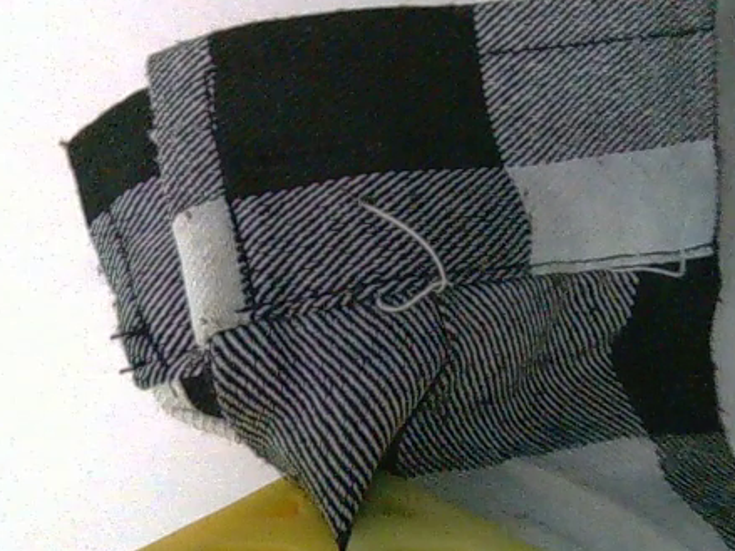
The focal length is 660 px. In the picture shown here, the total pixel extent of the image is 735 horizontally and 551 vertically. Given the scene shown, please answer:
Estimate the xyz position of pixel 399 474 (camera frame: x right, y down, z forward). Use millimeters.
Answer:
(5, 29, 97)

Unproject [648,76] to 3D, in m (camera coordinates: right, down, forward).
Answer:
(0.042, -0.030, 0.100)

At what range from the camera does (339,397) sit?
0.085 metres

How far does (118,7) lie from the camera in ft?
0.441

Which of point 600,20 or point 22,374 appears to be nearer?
point 600,20

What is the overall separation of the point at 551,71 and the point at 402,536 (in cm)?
6.8

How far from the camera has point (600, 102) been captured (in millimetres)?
99

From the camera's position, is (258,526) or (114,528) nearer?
(258,526)

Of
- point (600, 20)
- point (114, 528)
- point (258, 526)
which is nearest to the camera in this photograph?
point (258, 526)

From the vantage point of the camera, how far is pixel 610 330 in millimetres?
105

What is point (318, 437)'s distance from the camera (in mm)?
84

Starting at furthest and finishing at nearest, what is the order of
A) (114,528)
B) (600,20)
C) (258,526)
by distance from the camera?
(114,528)
(600,20)
(258,526)

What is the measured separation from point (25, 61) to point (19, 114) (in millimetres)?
12

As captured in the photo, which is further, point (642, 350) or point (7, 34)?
point (7, 34)

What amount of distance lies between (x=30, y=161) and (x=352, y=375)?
3.72 inches

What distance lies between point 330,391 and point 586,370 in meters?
0.044

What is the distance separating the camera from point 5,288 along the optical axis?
13.8 cm

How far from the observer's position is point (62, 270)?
136mm

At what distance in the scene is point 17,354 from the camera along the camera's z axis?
0.137m

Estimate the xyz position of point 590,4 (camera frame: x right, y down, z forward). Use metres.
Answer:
(0.033, -0.040, 0.098)

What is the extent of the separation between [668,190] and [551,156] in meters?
0.021

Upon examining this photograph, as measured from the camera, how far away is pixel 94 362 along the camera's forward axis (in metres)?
0.135
